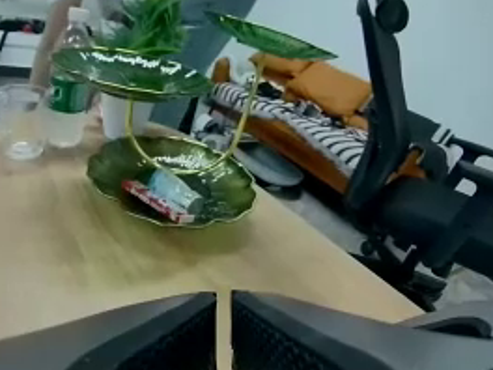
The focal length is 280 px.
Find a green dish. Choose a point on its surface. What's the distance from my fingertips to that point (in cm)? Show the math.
Where the fingertips would meet: at (242, 278), depth ≈ 11.0 cm
Green dish: at (266, 40), depth ≈ 28.6 cm
Ahead = object depth - fingertip depth = 28.6 - 11.0 = 17.6 cm
Right of the fingertips ≈ 3.7 cm
Down from the fingertips ≈ -16.9 cm
Straight-line distance = √(ahead² + right² + down²) = √(17.6² + 3.7² + (-16.9)²) = 24.7 cm
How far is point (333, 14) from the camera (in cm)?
209.3
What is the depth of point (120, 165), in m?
0.419
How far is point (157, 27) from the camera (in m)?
0.493
